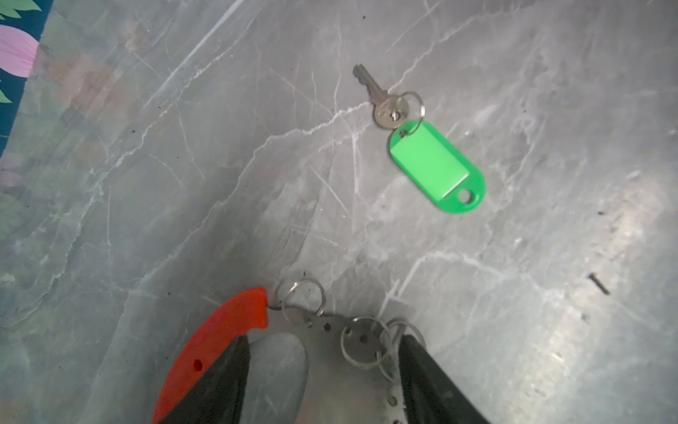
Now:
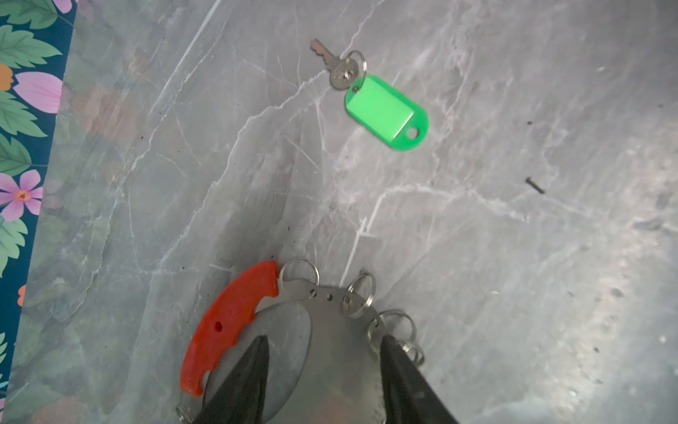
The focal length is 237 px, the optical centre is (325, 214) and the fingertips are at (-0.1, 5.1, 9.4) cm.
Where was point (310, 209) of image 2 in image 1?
[333, 257]
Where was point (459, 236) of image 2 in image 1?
[506, 323]
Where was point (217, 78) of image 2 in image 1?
[235, 82]
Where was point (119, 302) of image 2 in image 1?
[83, 318]
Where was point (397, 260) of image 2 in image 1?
[430, 336]
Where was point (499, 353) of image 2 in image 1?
out of view
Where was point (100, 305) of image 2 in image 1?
[59, 317]
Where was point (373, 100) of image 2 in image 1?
[423, 150]
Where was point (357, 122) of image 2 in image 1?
[400, 170]
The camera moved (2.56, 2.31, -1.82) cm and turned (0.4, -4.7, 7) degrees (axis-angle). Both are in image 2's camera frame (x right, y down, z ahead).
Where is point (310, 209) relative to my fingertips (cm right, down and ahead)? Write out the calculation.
Same point in image 1: (333, 257)
Lens distortion: small
Without the rotation = (333, 257) rotated by (-0.4, 4.7, -7) degrees = (358, 257)
Shift in x = 358 - 310 = 48 px
Pixels from centre = 358 - 325 = 33 px
Depth = (focal length · move right - pixels from centre · move ahead) / shift = (237 · 2.56 - 33 · (-1.82)) / 48 = (606.72 - (-60.06)) / 48 = 666.78 / 48 = 13.9 cm
Right of the camera = (x - centre x) · depth / focal length = (310 - 325) · 13.9 / 237 = -0.9 cm
Down from the camera = (y - centre y) · depth / focal length = (209 - 214) · 13.9 / 237 = -0.3 cm
Offset = (right, down, depth) - fingertips = (-0.9, -0.3, 13.9) - (-0.1, 5.1, 9.4) = (-0.8, -5.4, 4.5) cm
Between the fingers? no
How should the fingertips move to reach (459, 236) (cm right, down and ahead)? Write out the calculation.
Same point in image 1: (506, 323)
Lens distortion: small
Without the rotation = (506, 323) rotated by (-0.4, 4.7, -7) degrees = (553, 307)
Shift in x = 553 - 459 = 94 px
Pixels from centre = 553 - 325 = 228 px
Depth = (focal length · move right - pixels from centre · move ahead) / shift = (237 · 2.56 - 228 · (-1.82)) / 94 = (606.72 - (-414.96)) / 94 = 1021.68 / 94 = 10.9 cm
Right of the camera = (x - centre x) · depth / focal length = (459 - 325) · 10.9 / 237 = 6.2 cm
Down from the camera = (y - centre y) · depth / focal length = (236 - 214) · 10.9 / 237 = 1.0 cm
Offset = (right, down, depth) - fingertips = (6.2, 1.0, 10.9) - (-0.1, 5.1, 9.4) = (6.3, -4.1, 1.5) cm
Between the fingers? no
